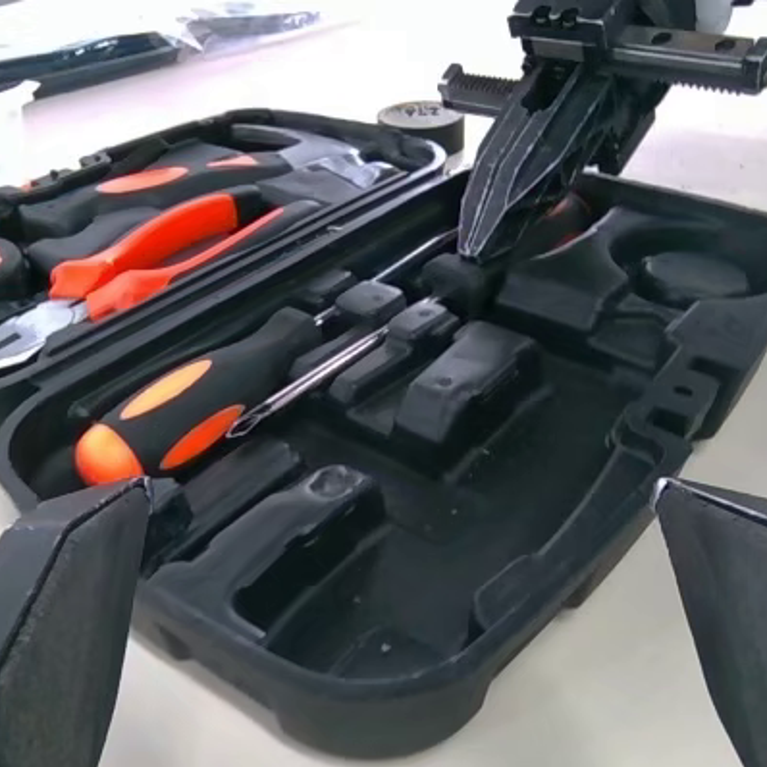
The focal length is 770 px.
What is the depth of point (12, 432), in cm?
18.6
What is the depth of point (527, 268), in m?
0.25
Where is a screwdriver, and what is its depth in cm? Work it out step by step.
Position in the image: (180, 415)
Endpoints: (190, 361), (230, 429)
Apparent size = √((230 − 190)² + (429 − 361)²) = 79 px
Actual size ≈ 2.2 cm
Distance from the camera = focal length × actual size ÷ apparent size = 770 × 2.2 ÷ 79 = 21.4 cm
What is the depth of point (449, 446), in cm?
19.9
